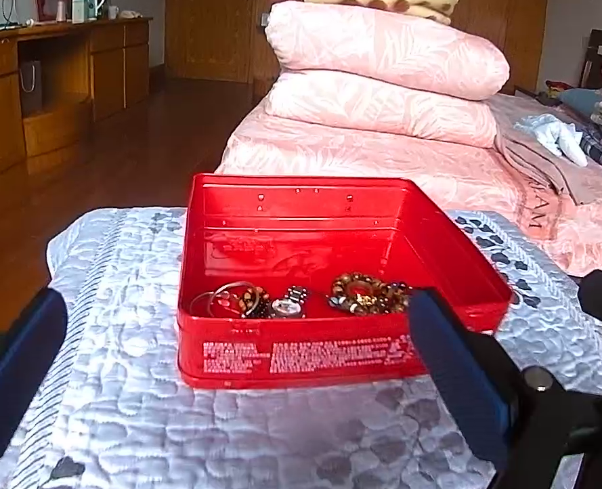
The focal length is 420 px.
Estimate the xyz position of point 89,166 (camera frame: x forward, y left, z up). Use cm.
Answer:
(177.7, 100.6, 35.1)

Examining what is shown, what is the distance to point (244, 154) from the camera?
2.909ft

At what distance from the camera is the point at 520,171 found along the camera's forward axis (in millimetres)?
946

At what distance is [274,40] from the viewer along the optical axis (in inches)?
38.02

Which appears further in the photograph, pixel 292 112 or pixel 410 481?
pixel 292 112

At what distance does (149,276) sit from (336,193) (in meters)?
0.22

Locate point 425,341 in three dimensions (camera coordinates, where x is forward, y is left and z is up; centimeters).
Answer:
(10.9, -3.4, -2.7)

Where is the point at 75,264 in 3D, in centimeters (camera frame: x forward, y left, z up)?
(36.6, 21.8, -2.6)

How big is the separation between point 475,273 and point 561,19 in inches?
136.90

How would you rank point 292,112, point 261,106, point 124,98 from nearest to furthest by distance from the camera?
point 292,112
point 261,106
point 124,98

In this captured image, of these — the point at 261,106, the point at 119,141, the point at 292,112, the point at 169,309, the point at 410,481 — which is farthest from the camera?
the point at 119,141

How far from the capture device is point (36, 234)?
1258 millimetres

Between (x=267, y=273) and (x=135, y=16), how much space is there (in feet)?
8.75

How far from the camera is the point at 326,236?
1.568 feet

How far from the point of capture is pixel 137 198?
62.46 inches

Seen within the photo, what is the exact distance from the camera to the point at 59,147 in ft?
5.85

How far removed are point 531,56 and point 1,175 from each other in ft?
13.00

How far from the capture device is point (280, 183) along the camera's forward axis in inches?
17.60

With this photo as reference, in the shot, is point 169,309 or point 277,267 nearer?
point 169,309

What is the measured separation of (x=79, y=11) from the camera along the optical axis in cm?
180.1

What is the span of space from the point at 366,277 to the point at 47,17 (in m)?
2.65

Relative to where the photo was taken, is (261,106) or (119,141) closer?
(261,106)

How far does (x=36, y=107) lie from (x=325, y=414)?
1996 mm
